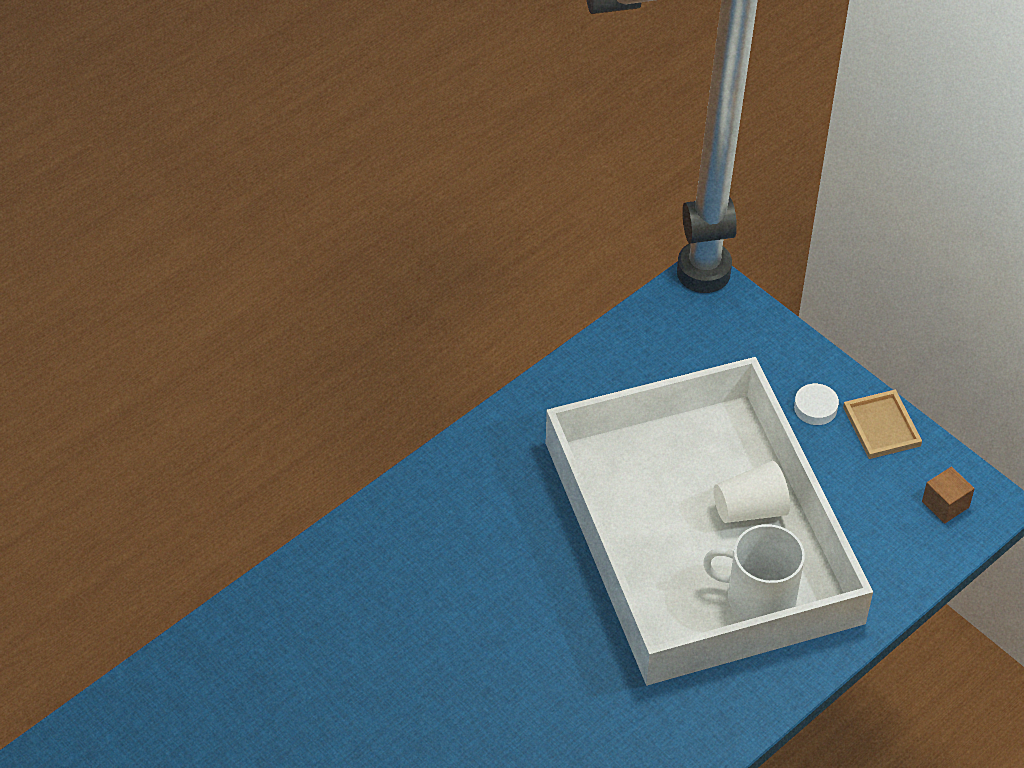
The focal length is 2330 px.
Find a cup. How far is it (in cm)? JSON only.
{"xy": [753, 494], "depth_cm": 304.3}
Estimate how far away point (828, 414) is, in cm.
318.8
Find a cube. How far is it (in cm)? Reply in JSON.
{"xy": [948, 494], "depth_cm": 307.2}
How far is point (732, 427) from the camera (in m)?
3.191
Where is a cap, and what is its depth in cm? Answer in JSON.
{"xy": [816, 404], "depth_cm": 319.8}
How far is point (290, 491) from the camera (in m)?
4.119
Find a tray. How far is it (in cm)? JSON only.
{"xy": [882, 424], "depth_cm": 319.6}
